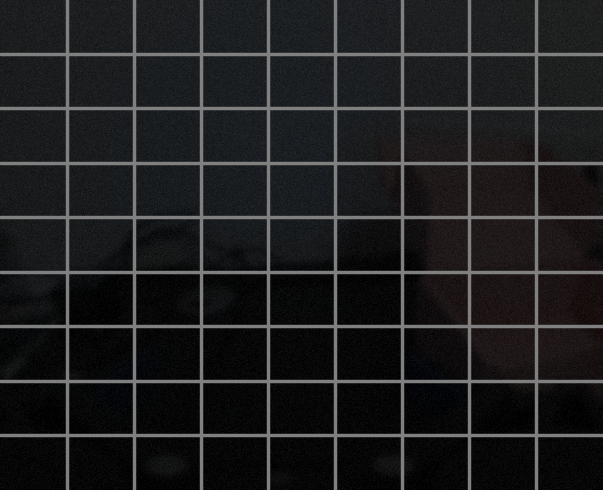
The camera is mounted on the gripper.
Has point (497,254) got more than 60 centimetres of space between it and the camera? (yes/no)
no
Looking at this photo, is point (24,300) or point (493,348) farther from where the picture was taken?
point (24,300)
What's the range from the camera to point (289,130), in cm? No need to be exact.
around 43 centimetres
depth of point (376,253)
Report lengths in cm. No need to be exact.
around 48 centimetres
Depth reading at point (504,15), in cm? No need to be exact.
around 39 centimetres
